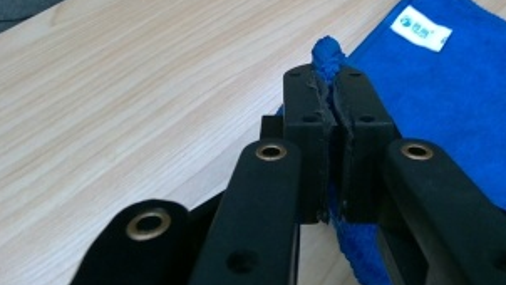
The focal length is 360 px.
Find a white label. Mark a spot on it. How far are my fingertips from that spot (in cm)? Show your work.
Where the fingertips would meet: at (329, 126), depth ≈ 11.2 cm
White label: at (421, 29), depth ≈ 23.0 cm
Ahead = object depth - fingertip depth = 23.0 - 11.2 = 11.8 cm
Right of the fingertips ≈ 7.0 cm
Down from the fingertips ≈ -5.5 cm
Distance = √(ahead² + right² + down²) = √(11.8² + 7.0² + (-5.5)²) = 14.8 cm
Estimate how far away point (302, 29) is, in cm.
24.1
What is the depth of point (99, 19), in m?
0.25
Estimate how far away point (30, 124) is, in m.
0.20
